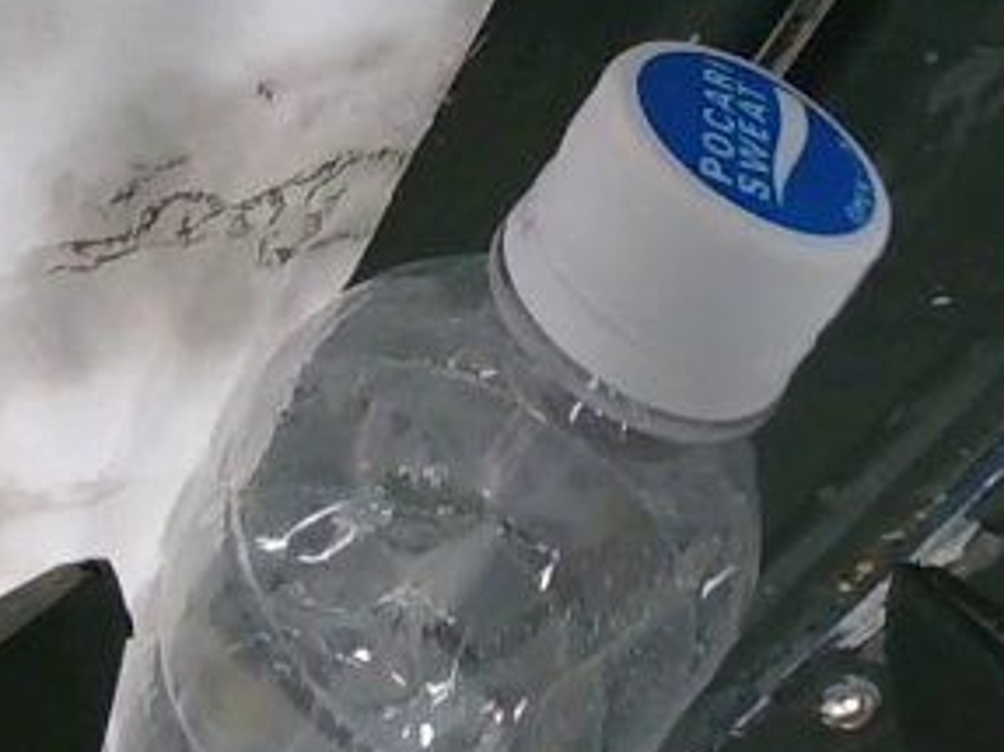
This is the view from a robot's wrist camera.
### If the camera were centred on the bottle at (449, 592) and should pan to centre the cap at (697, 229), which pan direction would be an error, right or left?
left

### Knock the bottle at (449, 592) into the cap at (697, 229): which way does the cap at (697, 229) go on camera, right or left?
right

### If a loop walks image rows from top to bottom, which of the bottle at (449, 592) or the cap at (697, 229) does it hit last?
the bottle

